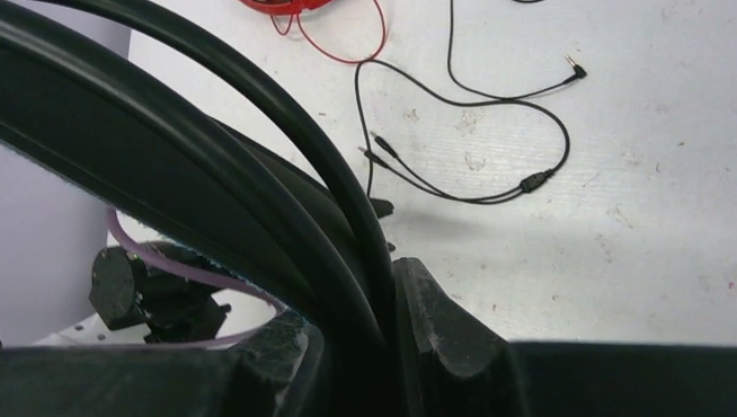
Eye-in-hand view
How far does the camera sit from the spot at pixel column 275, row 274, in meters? Roughly 0.085m.
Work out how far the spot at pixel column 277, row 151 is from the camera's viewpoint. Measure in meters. Roughly 0.650m.
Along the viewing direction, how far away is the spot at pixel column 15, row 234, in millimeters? Roughly 731mm.
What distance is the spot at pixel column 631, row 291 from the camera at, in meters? Roughly 0.450m.
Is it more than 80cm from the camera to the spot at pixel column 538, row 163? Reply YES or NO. NO.
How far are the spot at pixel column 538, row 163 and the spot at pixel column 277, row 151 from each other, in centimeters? Roughly 33.4cm.
